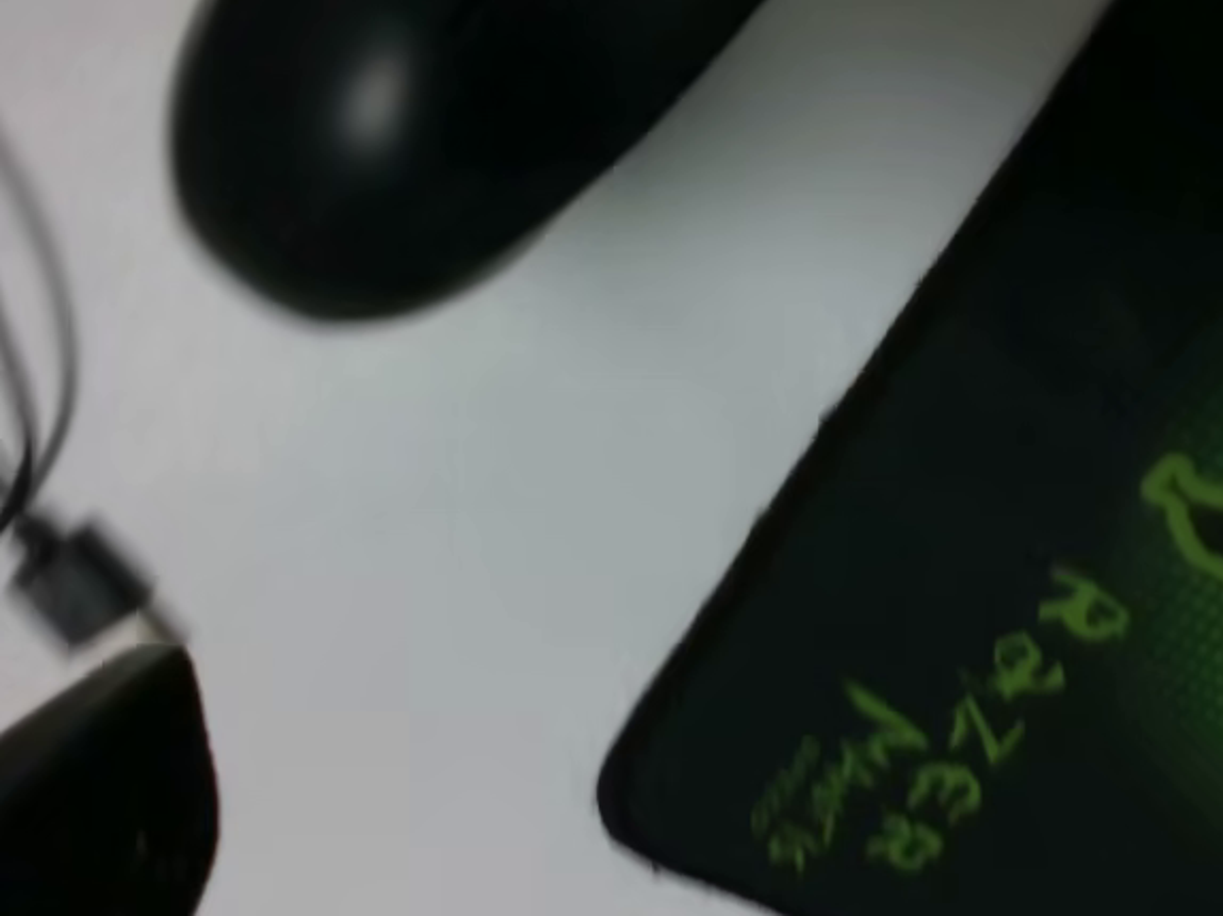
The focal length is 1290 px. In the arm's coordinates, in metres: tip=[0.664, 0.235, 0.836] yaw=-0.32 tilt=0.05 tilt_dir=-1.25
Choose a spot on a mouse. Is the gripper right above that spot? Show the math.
Mouse: at (414, 69)
Where the gripper would land: (693, 340)
Gap right in the picture ≈ -0.034 m
Gap up in the picture ≈ 0.052 m
Picture right, in the arm's axes = (cos(yaw), sin(yaw)) = (cos(-0.32), sin(-0.32)) = (0.949, -0.315)
Picture up, in the arm's axes = (-sin(yaw), cos(yaw)) = (0.315, 0.949)
Move = gap right × picture right + gap up × picture up = -0.034 × (0.949, -0.315) + 0.052 × (0.315, 0.949) = (-0.016, 0.060) m
New position = tip + move = (0.664, 0.235) + (-0.016, 0.060) = (0.648, 0.295) m
Length of the move = √((-0.016)² + 0.060²) = 0.062 m
Lined up (within 0.02 m)? 0.062 ≥ 0.02, so no
